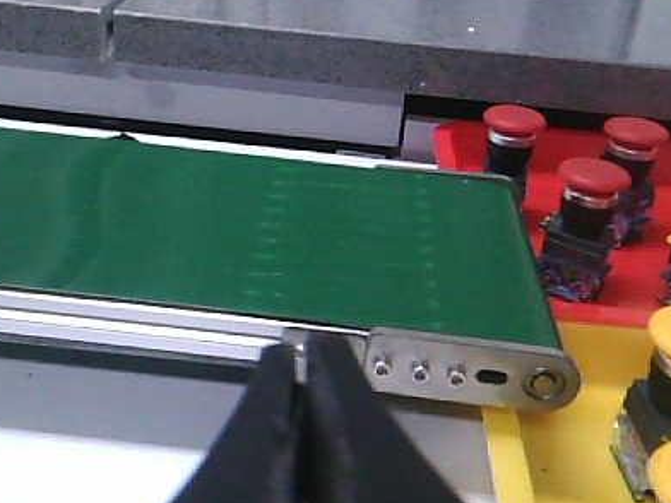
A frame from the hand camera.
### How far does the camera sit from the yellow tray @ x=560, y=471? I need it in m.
0.374 meters

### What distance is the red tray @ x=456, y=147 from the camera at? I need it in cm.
62.9 centimeters

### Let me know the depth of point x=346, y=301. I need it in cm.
34.6 centimeters

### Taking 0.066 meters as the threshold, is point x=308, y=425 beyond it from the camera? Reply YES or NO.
YES

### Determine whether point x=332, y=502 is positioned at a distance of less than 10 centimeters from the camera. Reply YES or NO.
YES

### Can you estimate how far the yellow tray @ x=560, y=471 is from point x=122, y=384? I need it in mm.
198 millimeters

